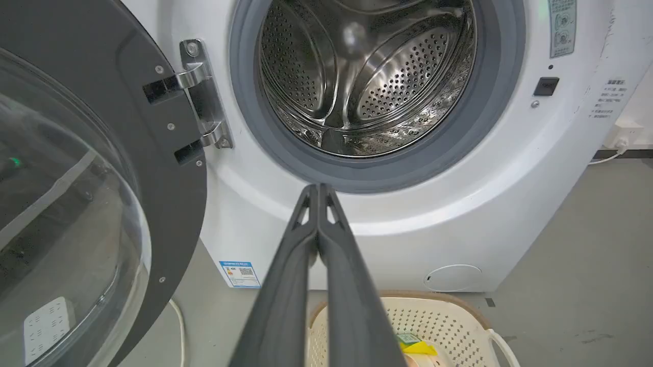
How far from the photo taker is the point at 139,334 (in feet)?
0.979

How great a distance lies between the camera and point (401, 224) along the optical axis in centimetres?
42.7

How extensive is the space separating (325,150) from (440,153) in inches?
7.68

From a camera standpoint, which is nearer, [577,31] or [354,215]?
[577,31]

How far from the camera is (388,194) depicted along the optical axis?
40.2 centimetres

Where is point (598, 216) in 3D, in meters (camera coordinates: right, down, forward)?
(0.829, 0.117, 0.701)

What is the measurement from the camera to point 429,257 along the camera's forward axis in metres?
0.466

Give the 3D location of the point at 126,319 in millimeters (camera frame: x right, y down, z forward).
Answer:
(-167, 121, 205)

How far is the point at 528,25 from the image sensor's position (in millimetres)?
248

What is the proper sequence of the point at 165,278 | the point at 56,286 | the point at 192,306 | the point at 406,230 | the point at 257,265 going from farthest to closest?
the point at 192,306
the point at 257,265
the point at 406,230
the point at 165,278
the point at 56,286

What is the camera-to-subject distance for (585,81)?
0.860 feet

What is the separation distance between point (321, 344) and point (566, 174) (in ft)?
1.506

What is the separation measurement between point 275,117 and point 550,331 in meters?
0.700

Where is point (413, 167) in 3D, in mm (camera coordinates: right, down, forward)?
(137, -15, 376)

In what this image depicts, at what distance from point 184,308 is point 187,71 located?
564 millimetres

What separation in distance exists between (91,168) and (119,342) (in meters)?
0.155

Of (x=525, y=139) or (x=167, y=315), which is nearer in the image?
(x=525, y=139)

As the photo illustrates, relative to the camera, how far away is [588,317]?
19.90 inches

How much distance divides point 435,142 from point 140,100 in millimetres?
378

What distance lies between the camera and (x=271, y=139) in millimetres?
351

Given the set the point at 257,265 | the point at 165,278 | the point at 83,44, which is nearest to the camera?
the point at 83,44

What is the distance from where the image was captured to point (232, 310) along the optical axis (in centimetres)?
57.9

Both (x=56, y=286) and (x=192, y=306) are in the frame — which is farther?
(x=192, y=306)
